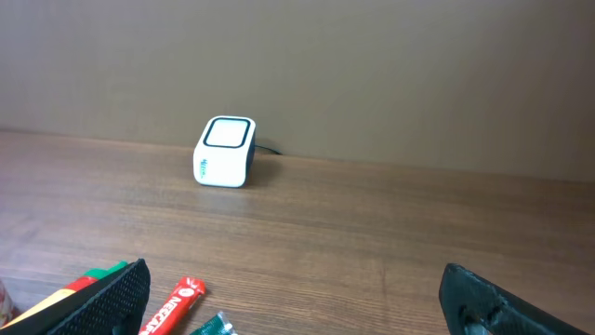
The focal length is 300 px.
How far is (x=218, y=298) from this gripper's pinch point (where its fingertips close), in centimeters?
24.9

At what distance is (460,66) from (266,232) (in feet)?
1.454

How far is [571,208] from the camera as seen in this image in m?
0.500

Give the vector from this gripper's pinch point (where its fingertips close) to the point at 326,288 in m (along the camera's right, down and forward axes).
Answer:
(0.035, 0.097, 0.233)

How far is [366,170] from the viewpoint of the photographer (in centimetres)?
59.6

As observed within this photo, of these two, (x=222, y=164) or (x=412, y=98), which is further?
(x=412, y=98)

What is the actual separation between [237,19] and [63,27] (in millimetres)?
353

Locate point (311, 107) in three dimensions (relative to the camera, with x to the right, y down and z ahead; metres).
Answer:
(0.034, -0.116, 0.596)

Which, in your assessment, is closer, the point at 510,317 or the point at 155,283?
the point at 510,317

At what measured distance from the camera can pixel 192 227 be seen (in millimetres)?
411

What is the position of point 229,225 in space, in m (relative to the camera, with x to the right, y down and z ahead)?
(-0.091, 0.082, 0.419)

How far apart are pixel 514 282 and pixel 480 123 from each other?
326 millimetres

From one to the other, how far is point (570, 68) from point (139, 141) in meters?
0.844

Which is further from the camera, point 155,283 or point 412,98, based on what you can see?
point 412,98

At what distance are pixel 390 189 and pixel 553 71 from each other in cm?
34.8

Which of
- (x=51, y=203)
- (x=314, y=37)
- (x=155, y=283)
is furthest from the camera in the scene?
(x=314, y=37)

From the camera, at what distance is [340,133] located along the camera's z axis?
0.612 metres

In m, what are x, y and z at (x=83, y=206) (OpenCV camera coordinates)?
(-0.314, 0.059, 0.443)

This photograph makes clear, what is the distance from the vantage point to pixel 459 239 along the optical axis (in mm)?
412

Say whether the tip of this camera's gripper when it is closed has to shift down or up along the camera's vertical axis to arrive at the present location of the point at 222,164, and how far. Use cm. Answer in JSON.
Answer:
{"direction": "up", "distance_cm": 3.9}

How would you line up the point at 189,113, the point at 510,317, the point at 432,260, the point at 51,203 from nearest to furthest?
the point at 510,317 < the point at 432,260 < the point at 51,203 < the point at 189,113

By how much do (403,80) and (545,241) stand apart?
33.2 centimetres

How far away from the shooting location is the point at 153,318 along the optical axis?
26.4cm

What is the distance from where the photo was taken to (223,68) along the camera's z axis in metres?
0.583

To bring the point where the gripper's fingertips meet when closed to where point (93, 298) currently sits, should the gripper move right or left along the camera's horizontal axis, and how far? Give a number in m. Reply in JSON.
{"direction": "left", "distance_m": 0.046}

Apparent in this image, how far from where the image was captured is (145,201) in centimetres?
46.3

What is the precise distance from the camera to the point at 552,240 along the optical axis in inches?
16.51
